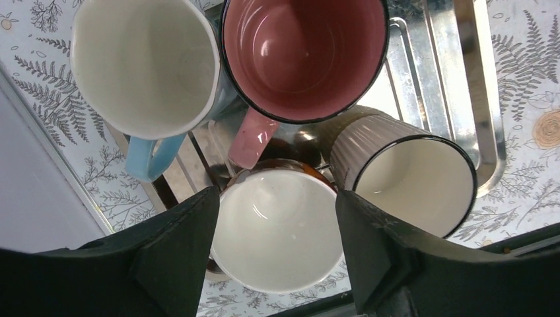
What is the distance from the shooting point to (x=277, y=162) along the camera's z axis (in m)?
0.22

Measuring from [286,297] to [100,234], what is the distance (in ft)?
0.74

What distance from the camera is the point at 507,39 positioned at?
0.835 feet

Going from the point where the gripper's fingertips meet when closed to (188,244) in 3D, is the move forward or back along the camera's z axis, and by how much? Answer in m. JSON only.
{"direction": "back", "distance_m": 0.047}

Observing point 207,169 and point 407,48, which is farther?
point 207,169

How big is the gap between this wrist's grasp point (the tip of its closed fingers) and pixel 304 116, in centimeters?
4.7

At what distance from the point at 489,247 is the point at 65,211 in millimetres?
478

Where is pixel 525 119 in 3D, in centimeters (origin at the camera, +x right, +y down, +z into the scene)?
(24.1, -4.2, 27.8)

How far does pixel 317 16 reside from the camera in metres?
0.24

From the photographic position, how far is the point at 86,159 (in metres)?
0.28

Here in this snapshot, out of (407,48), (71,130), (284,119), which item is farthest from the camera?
(71,130)

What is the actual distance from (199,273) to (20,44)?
0.28 m

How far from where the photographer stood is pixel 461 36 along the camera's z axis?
0.25 meters

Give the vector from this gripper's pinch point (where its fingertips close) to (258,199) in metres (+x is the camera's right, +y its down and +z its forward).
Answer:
(-0.021, 0.019, 0.137)

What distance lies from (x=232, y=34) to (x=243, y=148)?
0.209 feet

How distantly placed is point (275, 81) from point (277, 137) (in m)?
0.05

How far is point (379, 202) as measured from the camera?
0.945ft

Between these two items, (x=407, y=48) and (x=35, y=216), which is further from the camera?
(x=35, y=216)

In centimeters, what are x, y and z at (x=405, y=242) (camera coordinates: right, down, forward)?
(3.4, 2.2, 7.8)

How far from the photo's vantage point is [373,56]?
0.15 metres

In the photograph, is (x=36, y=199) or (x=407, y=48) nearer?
(x=407, y=48)

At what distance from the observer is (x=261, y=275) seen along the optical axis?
0.24 metres

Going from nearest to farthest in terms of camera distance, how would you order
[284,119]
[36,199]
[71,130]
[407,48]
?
[284,119] → [407,48] → [71,130] → [36,199]

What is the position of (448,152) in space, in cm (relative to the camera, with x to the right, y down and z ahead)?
(11.5, -0.6, 19.5)

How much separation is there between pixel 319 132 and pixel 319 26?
9.5 cm

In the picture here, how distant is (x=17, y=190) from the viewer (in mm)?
293

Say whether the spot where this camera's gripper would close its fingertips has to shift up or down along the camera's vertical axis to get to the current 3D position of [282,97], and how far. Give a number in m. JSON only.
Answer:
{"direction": "up", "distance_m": 0.076}
